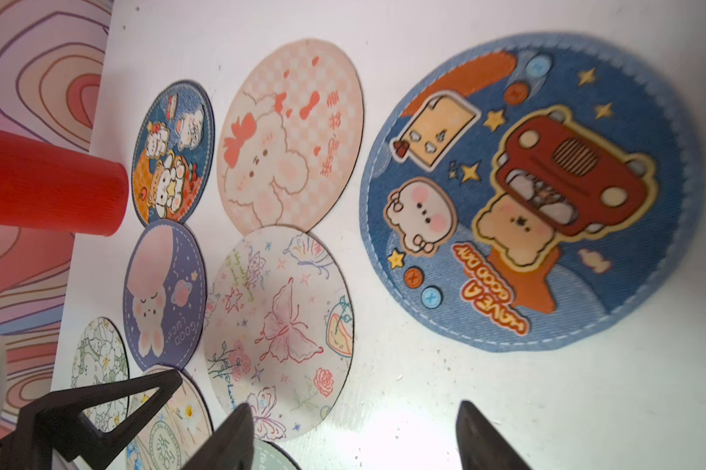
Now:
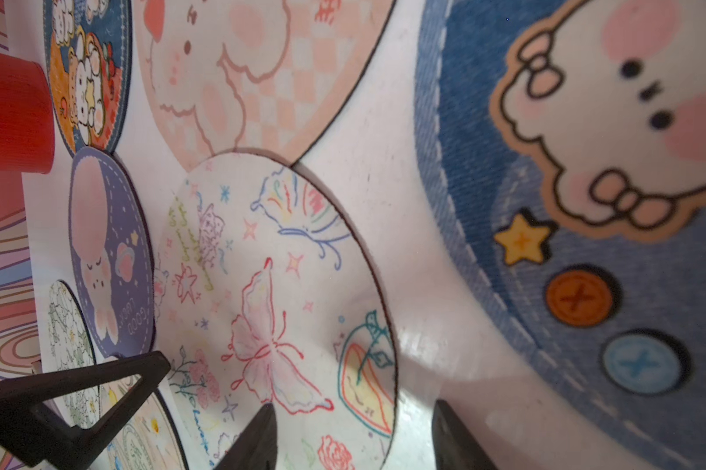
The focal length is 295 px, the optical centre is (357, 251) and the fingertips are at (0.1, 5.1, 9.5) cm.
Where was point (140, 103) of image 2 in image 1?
[213, 197]
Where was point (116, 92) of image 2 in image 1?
[195, 189]
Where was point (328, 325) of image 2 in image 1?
[322, 307]
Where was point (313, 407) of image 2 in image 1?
[312, 354]
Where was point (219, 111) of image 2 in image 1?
[268, 206]
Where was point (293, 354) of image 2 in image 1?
[302, 327]
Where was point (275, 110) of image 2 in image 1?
[299, 207]
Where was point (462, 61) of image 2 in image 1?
[374, 197]
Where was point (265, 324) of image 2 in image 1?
[286, 314]
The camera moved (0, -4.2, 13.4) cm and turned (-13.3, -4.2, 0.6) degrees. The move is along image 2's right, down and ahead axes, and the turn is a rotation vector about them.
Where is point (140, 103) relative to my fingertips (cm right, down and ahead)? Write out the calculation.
Match in image 1: (213, 197)
Lens distortion: small
Corrected for the turn = (213, 197) rotated by (13.3, 4.2, -0.6) degrees = (229, 126)
Parallax in x = 229 − 140 = 89 px
Pixels from centre = 229 − 357 = -128 px
Depth = (focal length × move right − pixels from centre × move ahead) / parallax = (295 × 0 − (-128) × 13.4) / 89 = (0 − (-1715.2)) / 89 = 1715.2 / 89 = 19.3 cm
Right of the camera ≈ -14.2 cm
Down from the camera ≈ -9.0 cm
From the fingertips = (right, down, depth) − fingertips = (-14.2, -9.0, 19.3) − (0.1, 5.1, 9.5) = (-14.3, -14.1, 9.8) cm
Between the fingers? no
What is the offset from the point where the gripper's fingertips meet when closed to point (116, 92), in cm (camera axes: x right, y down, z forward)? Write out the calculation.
Match in image 1: (195, 189)
Lens distortion: small
Corrected for the turn = (195, 189) rotated by (13.3, 4.2, -0.6) degrees = (210, 118)
Parallax in x = 210 − 116 = 94 px
Pixels from centre = 210 − 357 = -147 px
Depth = (focal length × move right − pixels from centre × move ahead) / parallax = (295 × 0 − (-147) × 13.4) / 94 = (0 − (-1969.8)) / 94 = 1969.8 / 94 = 21.0 cm
Right of the camera ≈ -17.2 cm
Down from the camera ≈ -10.6 cm
From the fingertips = (right, down, depth) − fingertips = (-17.2, -10.6, 21.0) − (0.1, 5.1, 9.5) = (-17.3, -15.7, 11.5) cm
Between the fingers? no
